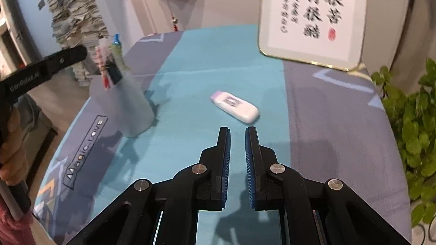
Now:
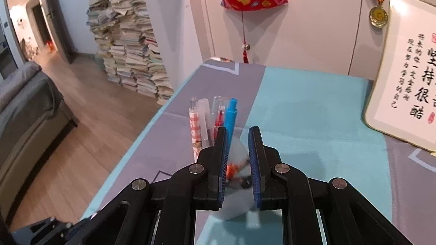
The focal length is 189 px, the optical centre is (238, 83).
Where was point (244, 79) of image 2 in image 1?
[166, 43]
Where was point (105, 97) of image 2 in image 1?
[79, 102]
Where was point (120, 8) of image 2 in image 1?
[79, 14]
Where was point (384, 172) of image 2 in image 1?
[279, 89]
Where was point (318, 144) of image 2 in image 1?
[212, 73]
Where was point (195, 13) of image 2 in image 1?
[135, 4]
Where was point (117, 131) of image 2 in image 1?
hidden
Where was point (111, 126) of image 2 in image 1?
hidden
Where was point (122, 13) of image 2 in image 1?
[81, 18]
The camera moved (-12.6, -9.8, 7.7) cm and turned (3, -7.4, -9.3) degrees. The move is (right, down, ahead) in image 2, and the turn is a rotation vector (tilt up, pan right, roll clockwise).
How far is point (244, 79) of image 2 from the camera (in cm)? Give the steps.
Match in image 1: (166, 43)
Lens distortion: too large to triangulate
Depth: about 41.9 cm
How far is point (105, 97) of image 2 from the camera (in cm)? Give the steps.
Match in image 1: (79, 102)
Lens distortion: too large to triangulate
Depth: about 127.9 cm
